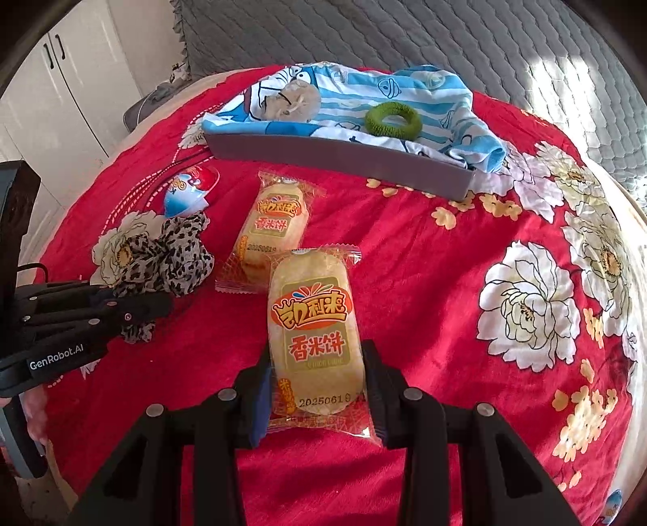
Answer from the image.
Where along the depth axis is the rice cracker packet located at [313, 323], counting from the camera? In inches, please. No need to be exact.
4 in
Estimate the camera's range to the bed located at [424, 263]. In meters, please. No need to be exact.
0.17 m
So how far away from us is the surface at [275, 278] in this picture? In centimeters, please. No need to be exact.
12 cm
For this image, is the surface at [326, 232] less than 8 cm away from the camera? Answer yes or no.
No
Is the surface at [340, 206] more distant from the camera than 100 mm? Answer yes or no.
Yes
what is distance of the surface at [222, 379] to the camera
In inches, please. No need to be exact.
6 in
